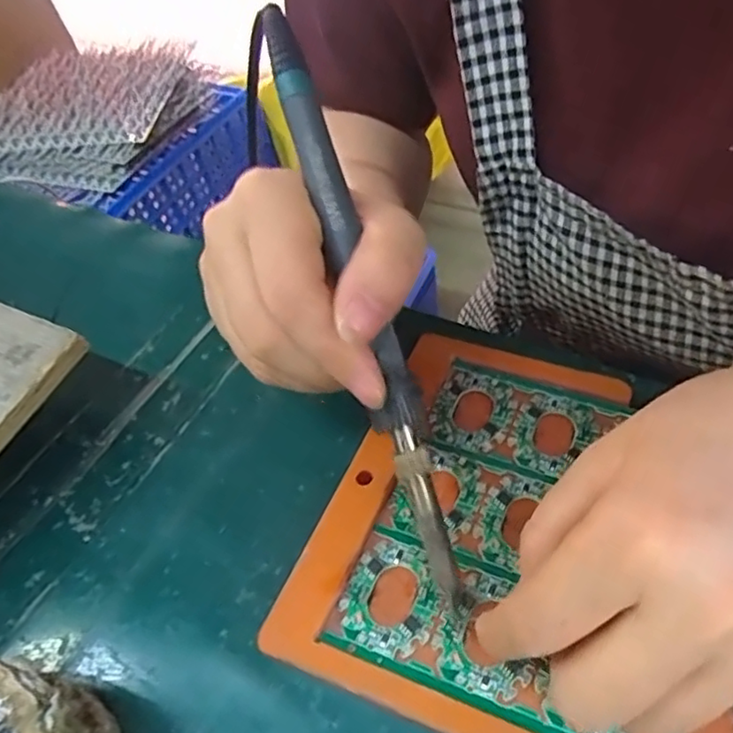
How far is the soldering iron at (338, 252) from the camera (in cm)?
19.8
